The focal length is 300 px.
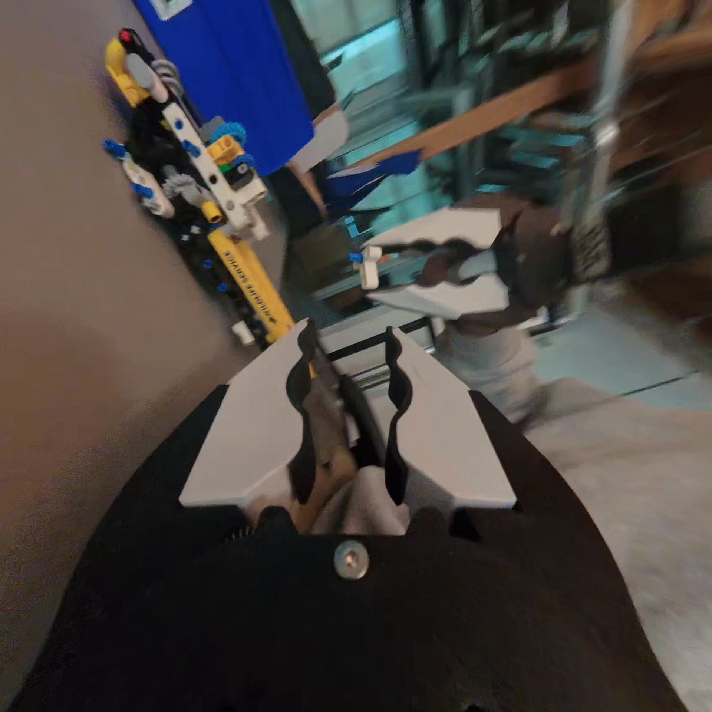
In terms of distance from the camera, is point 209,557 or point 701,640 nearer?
point 209,557

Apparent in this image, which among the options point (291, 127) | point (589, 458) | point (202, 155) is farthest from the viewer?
point (291, 127)

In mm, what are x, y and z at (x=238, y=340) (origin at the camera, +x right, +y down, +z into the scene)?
(-83, -11, 211)

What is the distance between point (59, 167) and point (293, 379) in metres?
0.13

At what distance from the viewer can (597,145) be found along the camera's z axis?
1923 mm

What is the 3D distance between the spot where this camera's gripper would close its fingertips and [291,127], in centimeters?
27.9

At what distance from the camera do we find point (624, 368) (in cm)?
249.0

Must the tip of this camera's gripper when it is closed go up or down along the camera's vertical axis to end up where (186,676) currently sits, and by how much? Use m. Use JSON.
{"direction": "down", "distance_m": 0.056}

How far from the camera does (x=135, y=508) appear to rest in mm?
61

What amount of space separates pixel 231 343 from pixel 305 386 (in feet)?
0.39

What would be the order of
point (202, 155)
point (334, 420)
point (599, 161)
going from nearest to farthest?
point (202, 155) < point (334, 420) < point (599, 161)

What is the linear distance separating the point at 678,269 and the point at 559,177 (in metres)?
1.28

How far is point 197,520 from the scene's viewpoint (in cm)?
5.9

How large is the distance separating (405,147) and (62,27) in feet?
9.20

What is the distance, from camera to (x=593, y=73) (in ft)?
6.50

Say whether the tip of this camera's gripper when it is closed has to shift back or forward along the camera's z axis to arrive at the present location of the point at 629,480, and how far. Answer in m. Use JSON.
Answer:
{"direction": "forward", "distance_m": 0.055}

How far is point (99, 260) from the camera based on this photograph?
0.12 meters

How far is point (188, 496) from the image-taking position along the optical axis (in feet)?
0.21

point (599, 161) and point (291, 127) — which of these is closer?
point (291, 127)

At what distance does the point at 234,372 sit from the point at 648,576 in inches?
10.35

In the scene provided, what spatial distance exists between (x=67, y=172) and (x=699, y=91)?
3678 millimetres

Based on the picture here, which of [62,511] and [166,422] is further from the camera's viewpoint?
[166,422]

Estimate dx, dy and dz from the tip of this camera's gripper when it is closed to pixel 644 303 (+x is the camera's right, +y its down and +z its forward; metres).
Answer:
(2.681, -0.477, 2.625)

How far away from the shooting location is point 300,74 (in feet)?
1.04

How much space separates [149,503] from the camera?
0.204 ft

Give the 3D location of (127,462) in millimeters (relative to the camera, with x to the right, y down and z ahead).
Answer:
(-81, 38, 106)

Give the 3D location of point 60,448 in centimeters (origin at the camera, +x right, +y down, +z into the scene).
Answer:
(-8.7, 2.7, 8.8)
